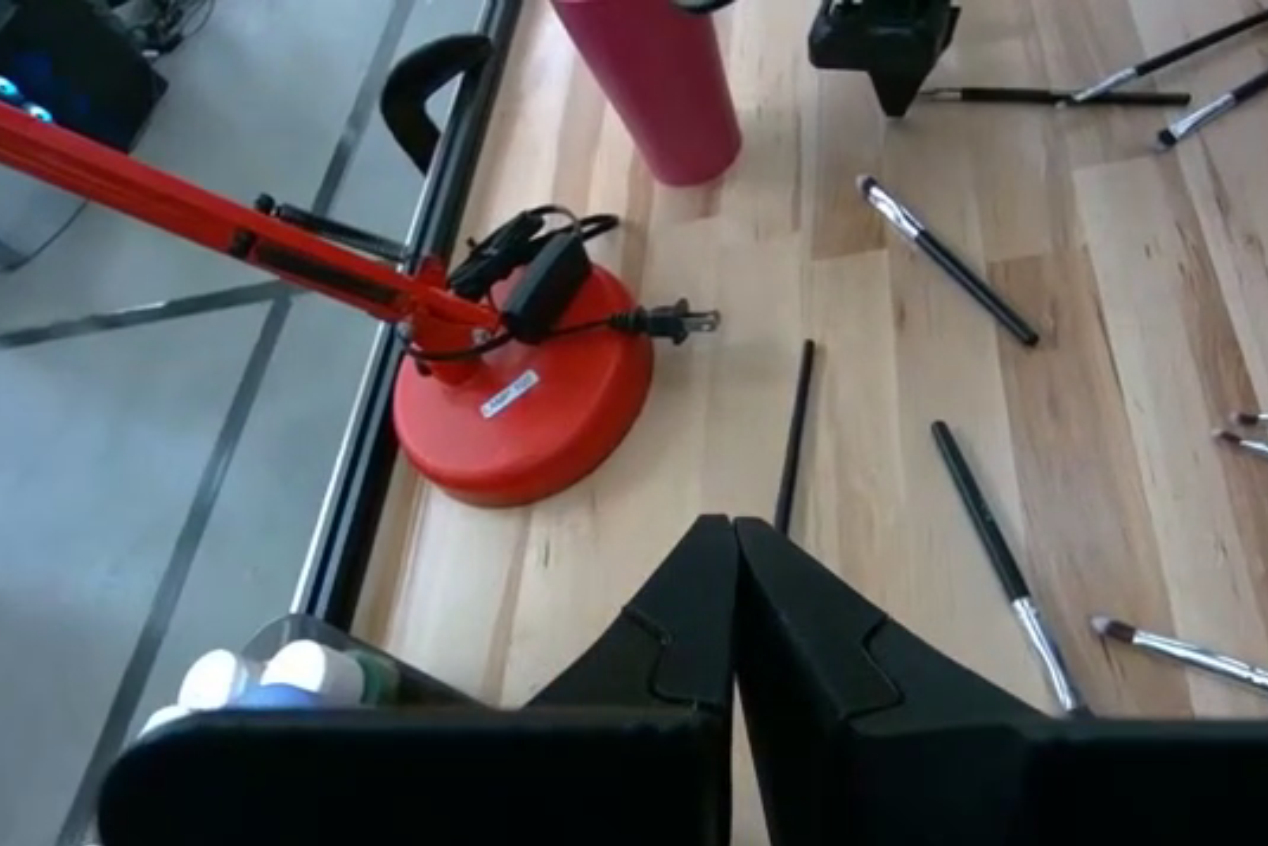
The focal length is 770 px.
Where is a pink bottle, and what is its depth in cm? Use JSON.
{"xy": [645, 43], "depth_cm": 37.5}
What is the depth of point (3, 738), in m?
1.634
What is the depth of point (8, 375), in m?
2.371
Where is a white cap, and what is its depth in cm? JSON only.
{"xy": [309, 667], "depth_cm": 25.9}
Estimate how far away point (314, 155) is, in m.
2.350
